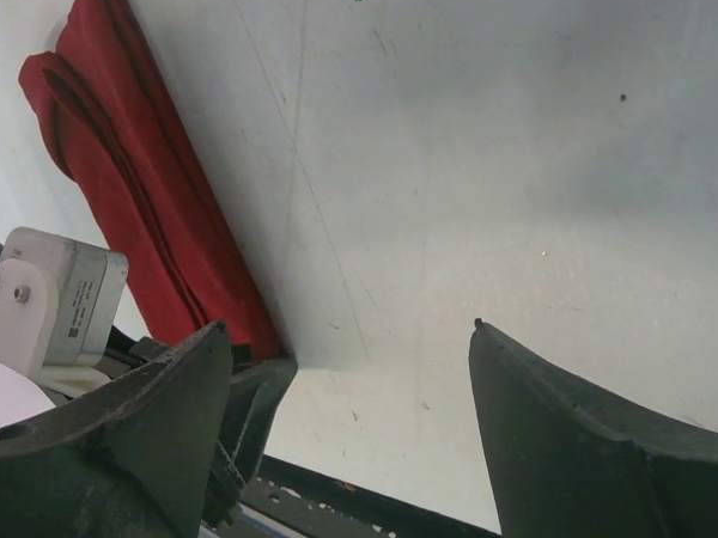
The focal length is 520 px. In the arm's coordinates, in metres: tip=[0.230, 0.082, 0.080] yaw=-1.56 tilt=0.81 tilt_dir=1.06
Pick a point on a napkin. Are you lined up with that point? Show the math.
Napkin: pixel (143, 211)
Where the gripper would land if lowered vertically: (477, 245)
Offset right in the image ~ -0.243 m
Offset up in the image ~ -0.051 m, ignoring height (the point only appears above the landing spot because of the viewpoint)
Image right, in the arm's axes = (cos(yaw), sin(yaw)) = (cos(-1.56), sin(-1.56)) = (0.011, -1.000)
Image up, in the arm's axes = (-sin(yaw), cos(yaw)) = (1.000, 0.011)
Move = offset right * image right + offset up * image up = -0.243 * (0.011, -1.000) + (-0.051) * (1.000, 0.011) = (-0.054, 0.242) m
New position = tip + move = (0.230, 0.082) + (-0.054, 0.242) = (0.176, 0.324) m
Length of the move = sqrt((-0.054)**2 + 0.242**2) = 0.248 m
Lined up (within 0.02 m)? 0.248 >= 0.02, so no
